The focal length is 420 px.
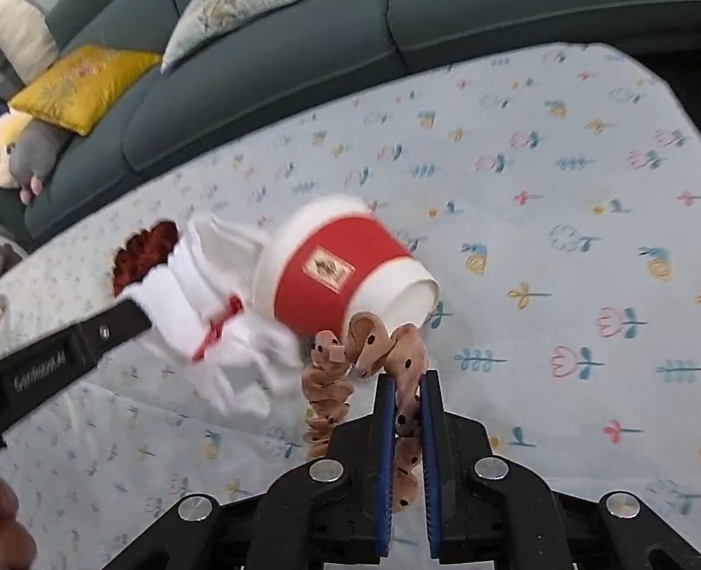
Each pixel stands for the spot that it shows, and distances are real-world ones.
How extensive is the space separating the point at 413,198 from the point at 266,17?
0.75m

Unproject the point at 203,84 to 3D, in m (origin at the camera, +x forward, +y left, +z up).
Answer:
(0.787, 0.321, 0.416)

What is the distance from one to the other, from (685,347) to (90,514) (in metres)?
0.42

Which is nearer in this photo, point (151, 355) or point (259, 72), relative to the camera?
point (151, 355)

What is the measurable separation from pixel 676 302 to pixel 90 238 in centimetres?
62.6

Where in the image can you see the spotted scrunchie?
(369, 362)

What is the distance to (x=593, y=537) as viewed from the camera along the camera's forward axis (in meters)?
0.06

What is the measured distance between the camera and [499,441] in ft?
0.56

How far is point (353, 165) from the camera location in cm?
31.2

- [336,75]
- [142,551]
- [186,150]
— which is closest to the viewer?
[142,551]

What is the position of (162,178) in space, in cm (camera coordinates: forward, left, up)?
(47.3, 23.3, 12.7)

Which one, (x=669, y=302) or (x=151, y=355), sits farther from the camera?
(x=151, y=355)

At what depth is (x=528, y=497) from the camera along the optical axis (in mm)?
64

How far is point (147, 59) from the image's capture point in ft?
3.88

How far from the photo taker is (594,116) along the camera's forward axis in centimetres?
23.3

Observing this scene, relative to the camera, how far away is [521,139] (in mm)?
251

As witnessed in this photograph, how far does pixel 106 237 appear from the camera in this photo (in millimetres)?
475
